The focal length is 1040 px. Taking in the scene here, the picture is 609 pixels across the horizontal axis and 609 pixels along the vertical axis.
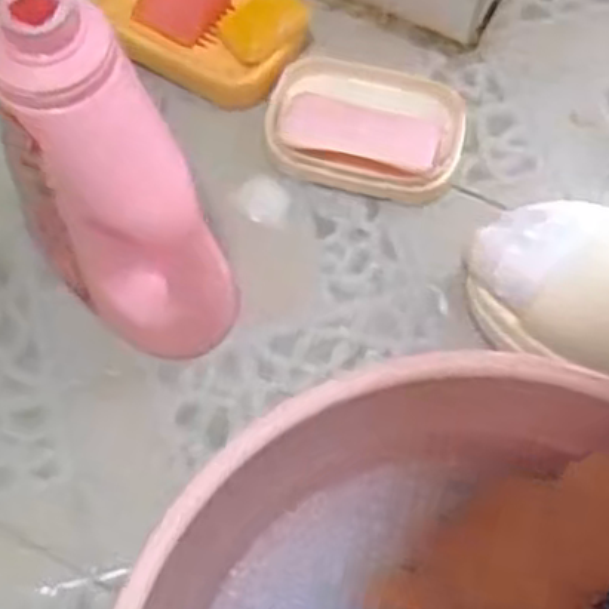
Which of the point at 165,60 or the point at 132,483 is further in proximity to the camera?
the point at 165,60

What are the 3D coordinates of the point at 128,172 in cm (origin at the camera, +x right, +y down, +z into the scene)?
(-8.3, -6.2, 48.4)

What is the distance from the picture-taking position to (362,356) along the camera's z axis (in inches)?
23.11

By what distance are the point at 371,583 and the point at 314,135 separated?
26.2cm

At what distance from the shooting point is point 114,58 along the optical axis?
0.457 meters

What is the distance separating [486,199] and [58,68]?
0.961 ft

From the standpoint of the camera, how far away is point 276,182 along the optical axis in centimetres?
63.5

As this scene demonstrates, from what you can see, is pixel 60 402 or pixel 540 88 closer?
pixel 60 402

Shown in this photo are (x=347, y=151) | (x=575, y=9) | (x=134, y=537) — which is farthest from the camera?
(x=575, y=9)

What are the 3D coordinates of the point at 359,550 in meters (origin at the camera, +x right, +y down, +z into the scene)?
(0.026, 0.117, 0.505)

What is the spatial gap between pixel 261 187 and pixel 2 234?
0.157m

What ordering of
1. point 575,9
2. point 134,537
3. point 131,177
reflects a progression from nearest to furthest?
point 131,177
point 134,537
point 575,9

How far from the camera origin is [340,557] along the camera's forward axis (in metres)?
0.504

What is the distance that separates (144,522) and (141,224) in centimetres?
16.5

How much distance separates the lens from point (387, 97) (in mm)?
640

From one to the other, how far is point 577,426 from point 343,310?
0.521ft

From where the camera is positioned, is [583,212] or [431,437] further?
[583,212]

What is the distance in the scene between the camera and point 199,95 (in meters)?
0.665

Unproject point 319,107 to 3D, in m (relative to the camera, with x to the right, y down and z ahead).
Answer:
(0.009, -0.121, 0.631)

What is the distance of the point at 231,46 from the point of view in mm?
651

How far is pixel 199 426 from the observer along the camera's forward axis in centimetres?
57.2

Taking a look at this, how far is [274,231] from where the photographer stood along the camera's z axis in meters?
0.619

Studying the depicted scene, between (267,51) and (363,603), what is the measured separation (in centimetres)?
33.7
